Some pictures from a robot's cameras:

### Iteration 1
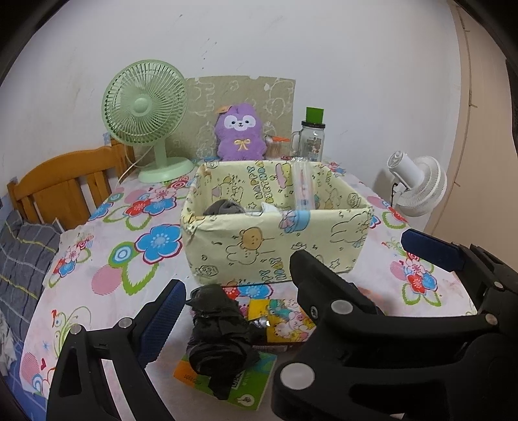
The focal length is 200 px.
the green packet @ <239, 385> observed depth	11.3 cm
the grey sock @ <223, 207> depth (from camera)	22.5 cm
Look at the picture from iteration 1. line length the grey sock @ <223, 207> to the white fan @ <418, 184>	78.5 cm

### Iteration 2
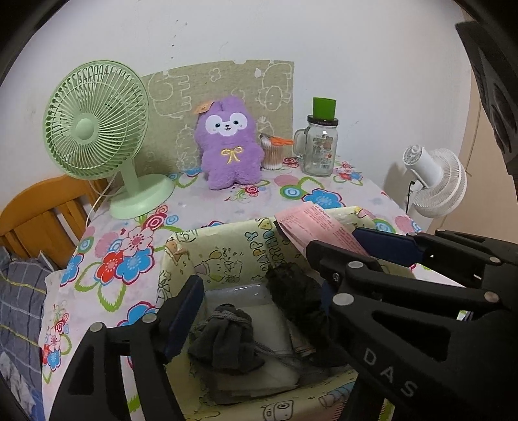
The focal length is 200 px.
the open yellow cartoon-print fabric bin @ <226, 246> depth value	17.8 cm
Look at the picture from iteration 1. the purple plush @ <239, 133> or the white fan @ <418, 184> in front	the purple plush
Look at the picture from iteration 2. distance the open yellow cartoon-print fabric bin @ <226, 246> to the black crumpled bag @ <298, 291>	7.7 cm

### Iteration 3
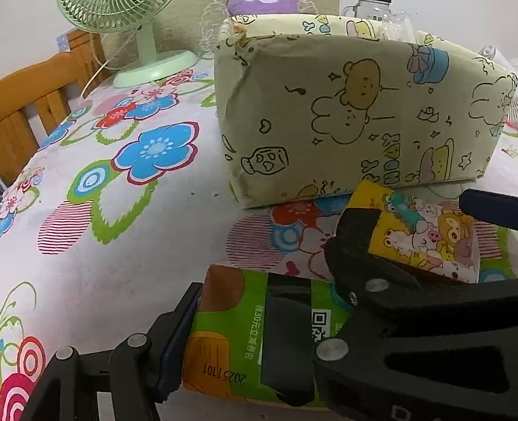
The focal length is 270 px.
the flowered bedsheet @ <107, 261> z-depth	14.5 cm
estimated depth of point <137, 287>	13.2 cm
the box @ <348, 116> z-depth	11.6 cm
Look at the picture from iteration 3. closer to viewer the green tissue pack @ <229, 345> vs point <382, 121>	the green tissue pack @ <229, 345>
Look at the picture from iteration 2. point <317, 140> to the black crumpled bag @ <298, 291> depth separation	23.2 cm

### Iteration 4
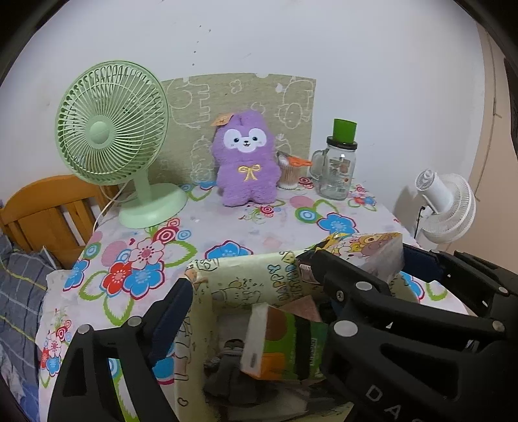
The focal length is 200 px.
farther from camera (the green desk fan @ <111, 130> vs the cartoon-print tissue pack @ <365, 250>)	the green desk fan
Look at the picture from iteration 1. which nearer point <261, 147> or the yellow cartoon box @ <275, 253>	the yellow cartoon box @ <275, 253>
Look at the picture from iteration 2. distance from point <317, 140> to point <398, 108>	45.2 cm
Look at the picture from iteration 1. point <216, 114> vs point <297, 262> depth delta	46.2 cm
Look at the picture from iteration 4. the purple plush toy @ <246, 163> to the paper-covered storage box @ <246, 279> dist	27.4 cm
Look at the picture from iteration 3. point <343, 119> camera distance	11.7 cm
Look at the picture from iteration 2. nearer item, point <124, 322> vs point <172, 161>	point <124, 322>
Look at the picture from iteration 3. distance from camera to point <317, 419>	8.1 cm
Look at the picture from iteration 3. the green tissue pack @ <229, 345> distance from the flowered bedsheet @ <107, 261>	10.4 cm
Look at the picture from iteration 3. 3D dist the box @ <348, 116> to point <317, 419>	13.2 cm
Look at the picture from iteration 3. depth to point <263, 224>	15.6 cm
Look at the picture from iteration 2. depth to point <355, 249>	13.0 cm
